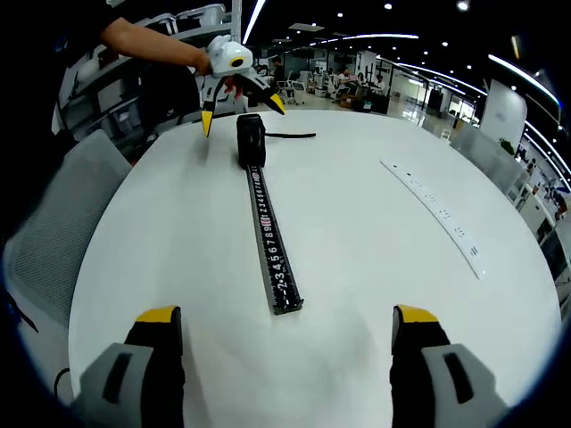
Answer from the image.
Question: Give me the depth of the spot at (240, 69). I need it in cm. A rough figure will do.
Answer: 26 cm

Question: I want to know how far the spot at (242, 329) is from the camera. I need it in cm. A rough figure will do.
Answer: 14 cm

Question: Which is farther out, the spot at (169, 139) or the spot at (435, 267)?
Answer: The spot at (169, 139)

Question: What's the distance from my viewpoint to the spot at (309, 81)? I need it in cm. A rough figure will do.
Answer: 441 cm

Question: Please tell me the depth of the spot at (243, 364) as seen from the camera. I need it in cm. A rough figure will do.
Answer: 12 cm

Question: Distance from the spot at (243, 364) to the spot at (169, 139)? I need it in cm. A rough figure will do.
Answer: 60 cm

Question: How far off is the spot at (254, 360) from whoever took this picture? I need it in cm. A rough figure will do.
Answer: 12 cm

